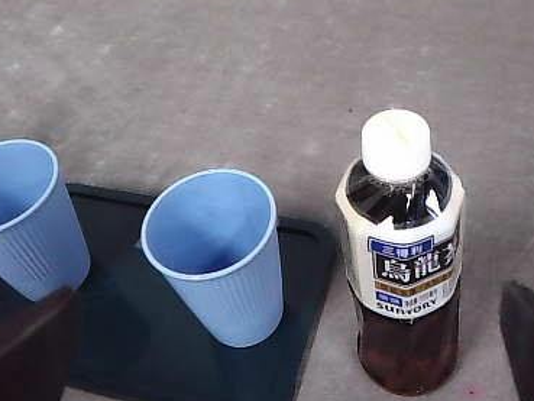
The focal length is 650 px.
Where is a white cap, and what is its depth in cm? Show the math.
Position in the image: (395, 135)
Opposite edges: (396, 109), (396, 181)
Apparent size = 181 − 109 = 72 px
Actual size ≈ 3.2 cm
Distance = focal length × actual size ÷ apparent size = 650 × 3.2 ÷ 72 = 28.9 cm
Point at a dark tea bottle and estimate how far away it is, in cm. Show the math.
Position in the image: (398, 194)
Opposite edges: (345, 252), (462, 252)
Apparent size = 462 − 345 = 117 px
Actual size ≈ 5.8 cm
Distance = focal length × actual size ÷ apparent size = 650 × 5.8 ÷ 117 = 32.2 cm
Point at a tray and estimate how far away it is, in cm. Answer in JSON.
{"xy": [143, 353], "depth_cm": 45.3}
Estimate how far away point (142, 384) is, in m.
0.438
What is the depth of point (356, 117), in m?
0.589
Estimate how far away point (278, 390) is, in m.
0.423
